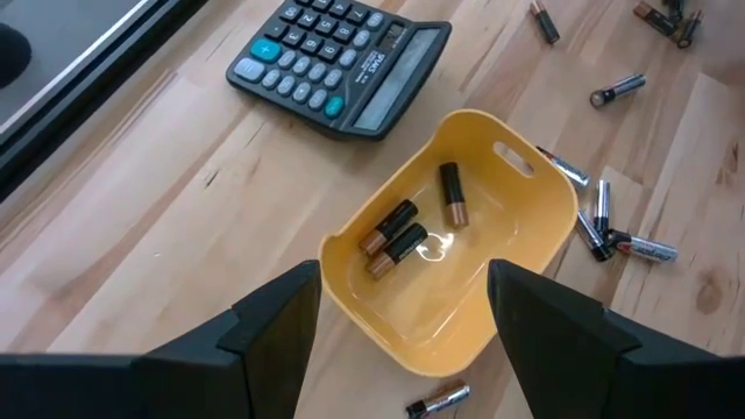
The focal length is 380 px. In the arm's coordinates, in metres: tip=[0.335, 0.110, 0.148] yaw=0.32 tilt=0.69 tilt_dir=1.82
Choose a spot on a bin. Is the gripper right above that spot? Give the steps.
Bin: at (511, 243)
Where the gripper would land: (377, 318)
Gap right in the picture: about 0.100 m
Gap up in the picture: about 0.053 m
Picture right, in the arm's axes = (cos(yaw), sin(yaw)) = (cos(0.32), sin(0.32)) = (0.949, 0.315)
Picture up, in the arm's axes = (-sin(yaw), cos(yaw)) = (-0.315, 0.949)
Move = gap right * picture right + gap up * picture up = 0.100 * (0.949, 0.315) + 0.053 * (-0.315, 0.949) = (0.078, 0.082) m
Target = tip + move = (0.335, 0.110) + (0.078, 0.082) = (0.413, 0.192) m
Length of the move = sqrt(0.078^2 + 0.082^2) = 0.113 m
Lined up (within 0.02 m)? 0.113 >= 0.02, so no
